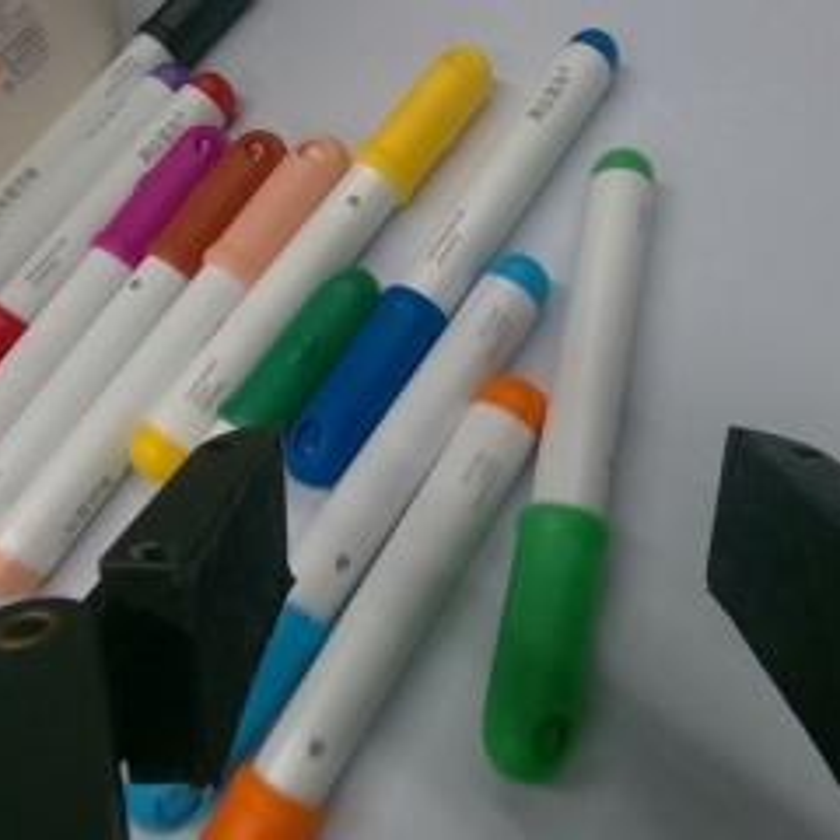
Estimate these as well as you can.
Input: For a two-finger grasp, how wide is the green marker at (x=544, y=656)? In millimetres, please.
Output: roughly 15 mm
